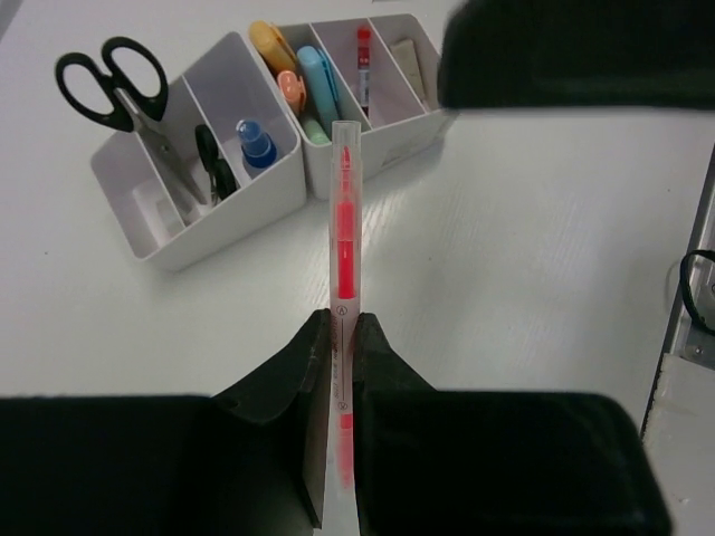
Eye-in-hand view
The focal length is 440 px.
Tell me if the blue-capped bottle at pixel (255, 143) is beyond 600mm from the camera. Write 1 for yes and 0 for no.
0
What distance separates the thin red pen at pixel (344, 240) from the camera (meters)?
0.139m
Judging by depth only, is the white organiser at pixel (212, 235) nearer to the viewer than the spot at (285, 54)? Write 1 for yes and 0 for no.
0
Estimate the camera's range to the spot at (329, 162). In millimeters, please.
313mm
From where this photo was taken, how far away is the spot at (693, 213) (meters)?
0.433m
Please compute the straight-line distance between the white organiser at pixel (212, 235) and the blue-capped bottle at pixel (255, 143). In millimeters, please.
98mm
